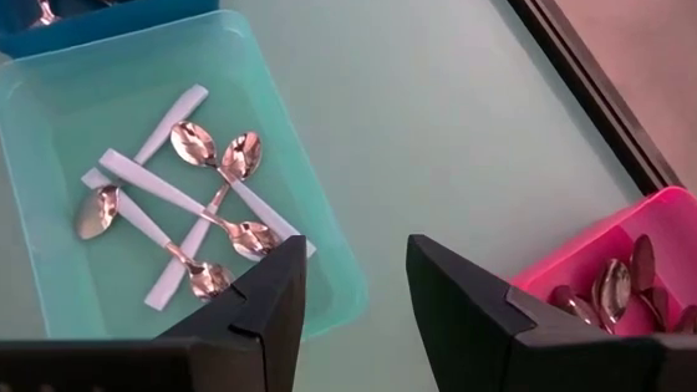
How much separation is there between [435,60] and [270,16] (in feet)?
0.557

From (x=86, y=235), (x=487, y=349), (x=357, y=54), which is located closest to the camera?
(x=487, y=349)

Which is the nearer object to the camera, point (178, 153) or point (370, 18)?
point (178, 153)

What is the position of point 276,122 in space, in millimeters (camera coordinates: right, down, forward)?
(-64, -65, 359)

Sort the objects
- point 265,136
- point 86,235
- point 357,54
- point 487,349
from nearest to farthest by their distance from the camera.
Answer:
point 487,349 → point 86,235 → point 265,136 → point 357,54

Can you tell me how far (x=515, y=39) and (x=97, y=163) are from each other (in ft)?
1.399

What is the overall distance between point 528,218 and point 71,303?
37.7 cm

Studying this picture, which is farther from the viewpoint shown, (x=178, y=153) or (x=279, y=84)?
(x=279, y=84)

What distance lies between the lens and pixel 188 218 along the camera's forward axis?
315 mm

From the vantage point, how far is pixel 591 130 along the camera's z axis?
420 millimetres

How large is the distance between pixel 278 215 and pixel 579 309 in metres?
0.260

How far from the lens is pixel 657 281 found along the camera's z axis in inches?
14.72

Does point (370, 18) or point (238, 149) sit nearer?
point (238, 149)

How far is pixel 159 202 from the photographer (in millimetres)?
316

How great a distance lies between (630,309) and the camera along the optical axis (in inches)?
14.34

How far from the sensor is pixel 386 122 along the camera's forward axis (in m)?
0.381

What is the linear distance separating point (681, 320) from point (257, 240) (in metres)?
0.362

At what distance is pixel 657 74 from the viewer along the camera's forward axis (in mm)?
1643

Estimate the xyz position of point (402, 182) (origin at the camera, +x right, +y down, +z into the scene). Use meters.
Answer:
(0.047, -0.012, 0.364)

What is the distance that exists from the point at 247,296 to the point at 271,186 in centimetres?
27.3

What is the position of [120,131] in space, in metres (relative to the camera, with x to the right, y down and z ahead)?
(-0.192, -0.054, 0.330)

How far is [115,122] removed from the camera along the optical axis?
331 mm

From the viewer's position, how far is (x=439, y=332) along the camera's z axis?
8.6 cm
